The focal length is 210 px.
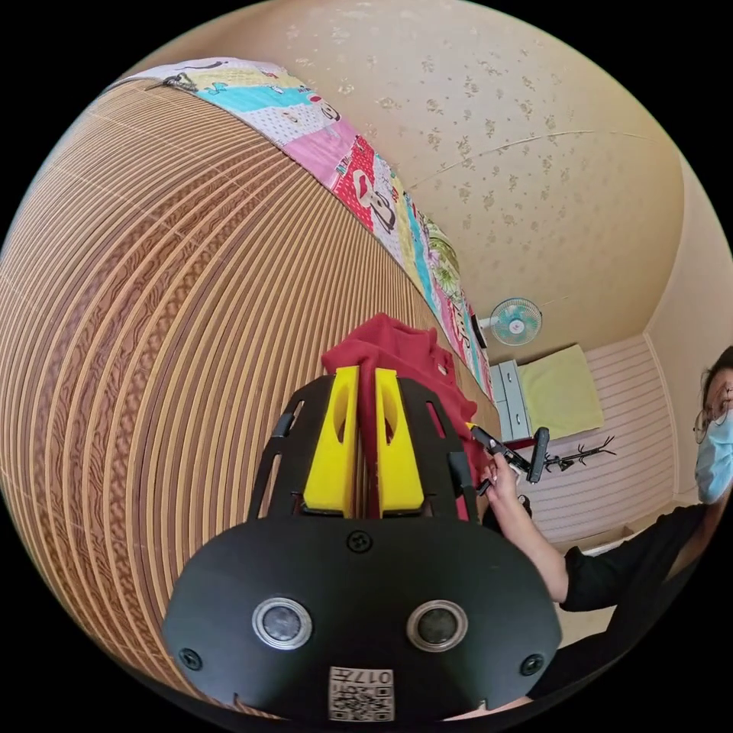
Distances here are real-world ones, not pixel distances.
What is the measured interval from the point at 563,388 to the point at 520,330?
1.499 metres

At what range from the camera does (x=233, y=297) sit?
0.137 meters

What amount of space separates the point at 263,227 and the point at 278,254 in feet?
0.115

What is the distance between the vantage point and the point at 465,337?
1.000 m

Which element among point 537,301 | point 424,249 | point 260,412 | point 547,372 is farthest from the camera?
point 547,372

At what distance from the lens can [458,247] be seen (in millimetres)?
1212

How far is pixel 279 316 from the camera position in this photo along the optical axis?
16.9 cm

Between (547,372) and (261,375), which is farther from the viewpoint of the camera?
(547,372)

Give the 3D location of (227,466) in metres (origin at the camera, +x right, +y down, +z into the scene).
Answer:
(-0.089, 0.057, 0.110)

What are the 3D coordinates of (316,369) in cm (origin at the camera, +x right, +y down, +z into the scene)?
(-4.9, -0.5, 19.3)

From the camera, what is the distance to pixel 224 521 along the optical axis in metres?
0.095

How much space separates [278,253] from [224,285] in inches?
2.88

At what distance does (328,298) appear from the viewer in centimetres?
22.8

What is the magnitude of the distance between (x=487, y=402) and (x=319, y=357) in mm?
1212

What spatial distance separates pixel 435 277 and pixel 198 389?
39.83 inches

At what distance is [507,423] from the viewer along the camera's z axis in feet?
7.314

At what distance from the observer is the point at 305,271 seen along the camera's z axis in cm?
20.5

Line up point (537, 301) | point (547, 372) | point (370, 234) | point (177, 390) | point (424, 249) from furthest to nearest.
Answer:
point (547, 372)
point (537, 301)
point (424, 249)
point (370, 234)
point (177, 390)

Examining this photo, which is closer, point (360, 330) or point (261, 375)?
point (261, 375)

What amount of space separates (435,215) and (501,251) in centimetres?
55.5

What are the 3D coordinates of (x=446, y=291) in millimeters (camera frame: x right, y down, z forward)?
(364, -401, 955)

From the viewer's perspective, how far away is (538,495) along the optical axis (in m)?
1.984

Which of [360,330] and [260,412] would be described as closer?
[260,412]
